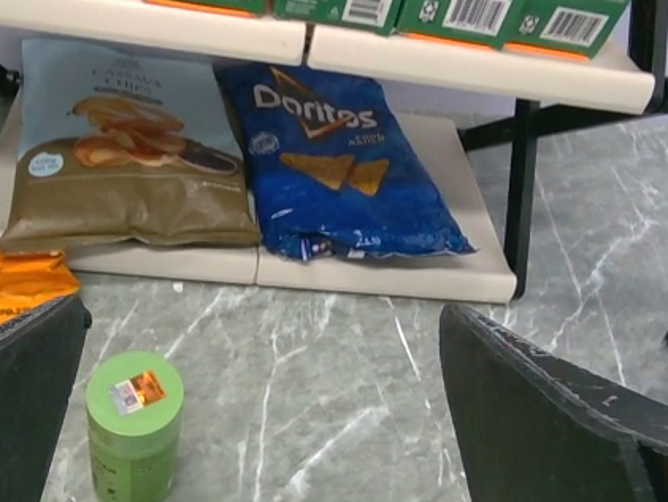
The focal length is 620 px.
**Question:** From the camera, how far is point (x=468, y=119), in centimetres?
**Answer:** 78.1 centimetres

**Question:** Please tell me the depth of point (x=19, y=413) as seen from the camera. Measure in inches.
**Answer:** 4.4 inches

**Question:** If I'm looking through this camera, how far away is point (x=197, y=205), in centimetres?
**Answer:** 48.1 centimetres

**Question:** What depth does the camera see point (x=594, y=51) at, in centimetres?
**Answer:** 41.6 centimetres

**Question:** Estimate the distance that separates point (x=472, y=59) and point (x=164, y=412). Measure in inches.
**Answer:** 10.7 inches

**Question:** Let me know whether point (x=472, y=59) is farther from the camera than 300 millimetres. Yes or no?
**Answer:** yes

